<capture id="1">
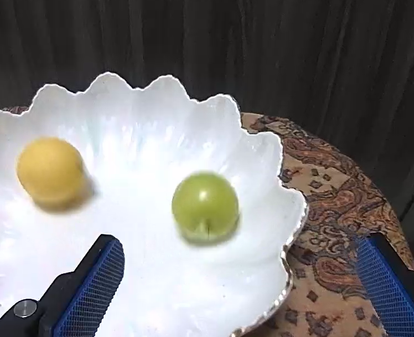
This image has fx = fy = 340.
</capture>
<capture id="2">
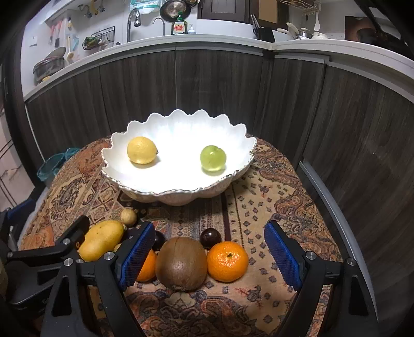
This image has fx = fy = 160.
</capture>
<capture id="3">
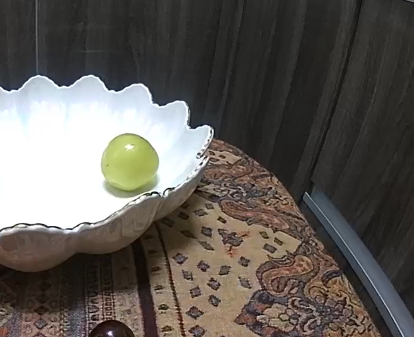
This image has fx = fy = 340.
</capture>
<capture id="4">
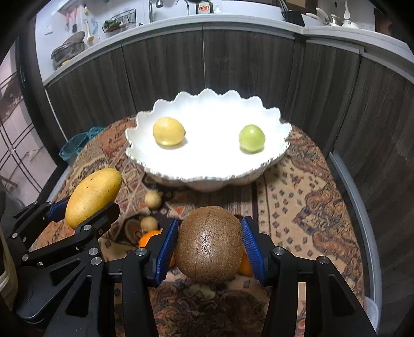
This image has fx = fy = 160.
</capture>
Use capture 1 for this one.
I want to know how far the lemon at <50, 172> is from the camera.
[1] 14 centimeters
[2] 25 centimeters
2
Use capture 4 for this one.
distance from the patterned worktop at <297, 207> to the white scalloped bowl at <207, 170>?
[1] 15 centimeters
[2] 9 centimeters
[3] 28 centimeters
1
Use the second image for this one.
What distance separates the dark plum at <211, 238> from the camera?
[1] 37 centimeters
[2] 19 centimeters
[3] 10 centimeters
2
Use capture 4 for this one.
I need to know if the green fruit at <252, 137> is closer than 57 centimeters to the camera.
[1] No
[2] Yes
2
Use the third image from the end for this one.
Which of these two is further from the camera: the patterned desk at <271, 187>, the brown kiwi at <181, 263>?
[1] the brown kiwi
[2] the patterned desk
2
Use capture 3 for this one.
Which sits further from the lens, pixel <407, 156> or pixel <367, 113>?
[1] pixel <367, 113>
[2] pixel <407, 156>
1
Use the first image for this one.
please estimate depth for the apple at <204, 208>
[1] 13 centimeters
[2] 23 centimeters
2
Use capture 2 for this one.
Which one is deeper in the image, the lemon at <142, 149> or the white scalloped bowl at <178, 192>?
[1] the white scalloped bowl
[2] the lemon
2
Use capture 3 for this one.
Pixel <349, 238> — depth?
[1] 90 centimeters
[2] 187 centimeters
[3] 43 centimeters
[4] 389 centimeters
3
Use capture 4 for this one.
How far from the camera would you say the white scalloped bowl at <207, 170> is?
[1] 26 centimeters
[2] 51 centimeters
1
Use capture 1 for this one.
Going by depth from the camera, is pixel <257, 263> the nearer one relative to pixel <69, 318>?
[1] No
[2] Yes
1
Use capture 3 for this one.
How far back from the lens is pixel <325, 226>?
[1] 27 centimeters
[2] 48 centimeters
2
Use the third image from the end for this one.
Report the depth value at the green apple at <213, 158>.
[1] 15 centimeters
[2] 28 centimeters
2
